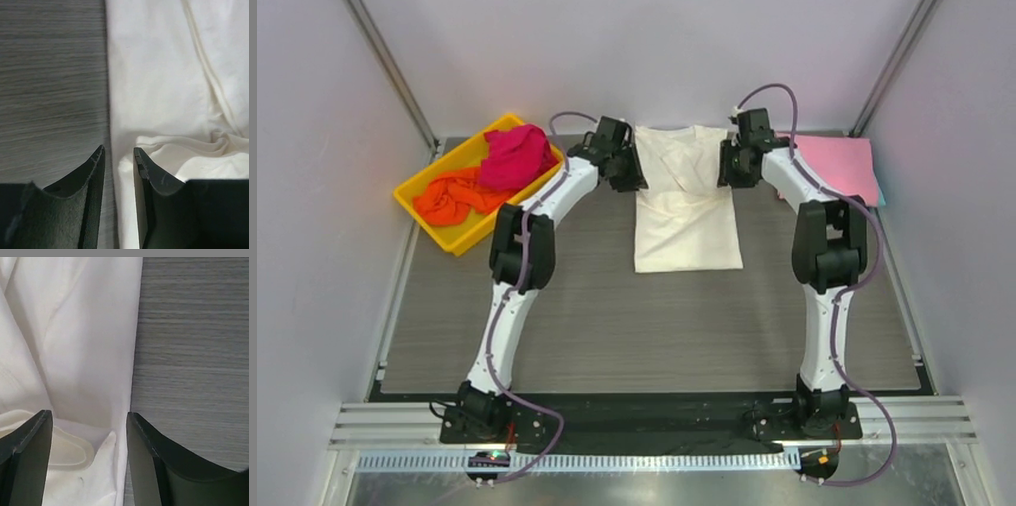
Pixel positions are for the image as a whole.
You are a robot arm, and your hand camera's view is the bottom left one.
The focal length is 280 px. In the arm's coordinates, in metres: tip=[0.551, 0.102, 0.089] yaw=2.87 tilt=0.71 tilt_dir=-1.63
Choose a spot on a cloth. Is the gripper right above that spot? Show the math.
Cloth: at (41, 297)
Going straight down, the gripper lands at: (104, 392)
Gap right in the picture ≈ -0.046 m
Gap up in the picture ≈ 0.069 m
Picture right, in the arm's axes = (cos(yaw), sin(yaw)) = (cos(2.87), sin(2.87)) = (-0.963, 0.268)
Picture up, in the arm's axes = (-sin(yaw), cos(yaw)) = (-0.268, -0.963)
Move = gap right × picture right + gap up × picture up = -0.046 × (-0.963, 0.268) + 0.069 × (-0.268, -0.963) = (0.026, -0.079) m
New position = tip + move = (0.551, 0.102) + (0.026, -0.079) = (0.577, 0.023) m
Distance to move = √(0.026² + (-0.079)²) = 0.083 m
Lined up (within 0.02 m)? 0.083 ≥ 0.02, so no
